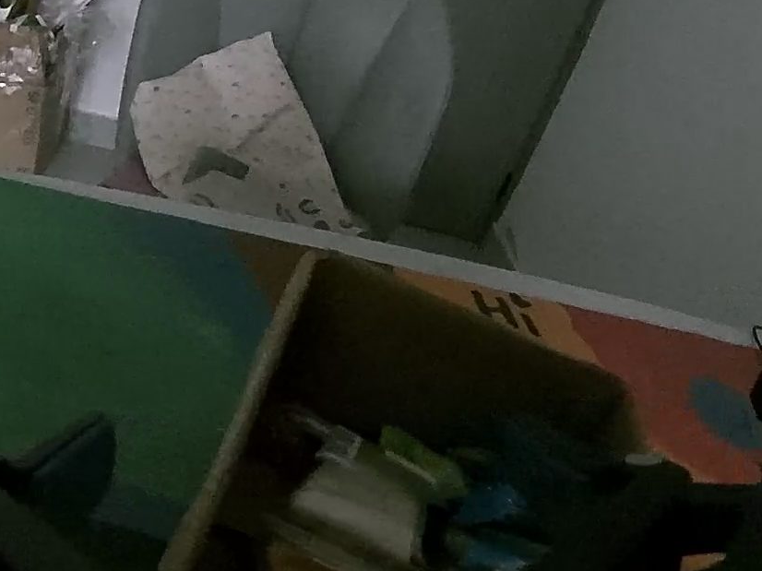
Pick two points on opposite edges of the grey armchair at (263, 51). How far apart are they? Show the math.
True span ≈ 45.2 cm
Endpoints: (140, 11), (443, 109)
Span in the image = √((443 - 140)² + (109 - 11)²) = 318 px
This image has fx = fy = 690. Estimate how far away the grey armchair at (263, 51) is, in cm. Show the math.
Distance from the camera = focal length × true span / span in the image = 690 × 45.2 / 318 = 98.1 cm
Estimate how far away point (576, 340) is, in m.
0.499
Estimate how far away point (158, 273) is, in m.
0.401
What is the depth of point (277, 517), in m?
0.235
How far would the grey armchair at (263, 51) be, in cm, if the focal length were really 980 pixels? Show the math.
Distance from the camera = focal length × true span / span in the image = 980 × 45.2 / 318 = 139.3 cm
